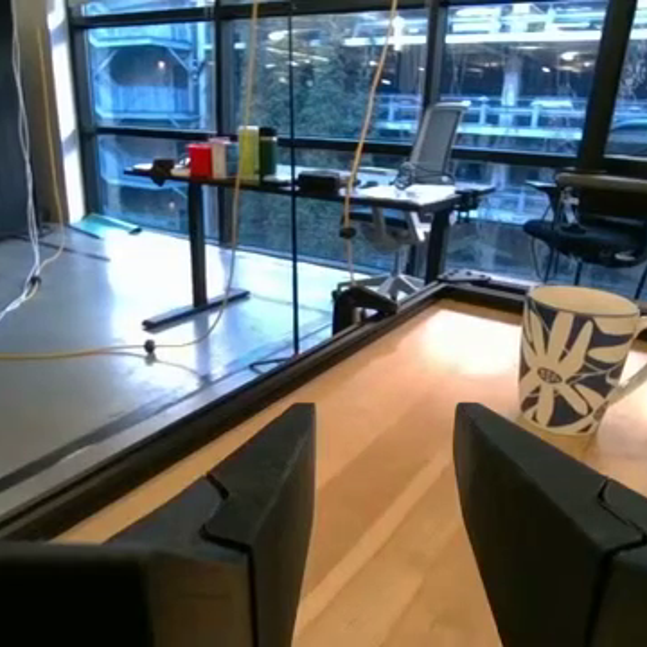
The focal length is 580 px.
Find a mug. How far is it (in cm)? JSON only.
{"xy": [584, 324], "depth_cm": 43.7}
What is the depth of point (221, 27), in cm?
366.2
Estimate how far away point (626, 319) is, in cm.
43.6
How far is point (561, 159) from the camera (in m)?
3.02
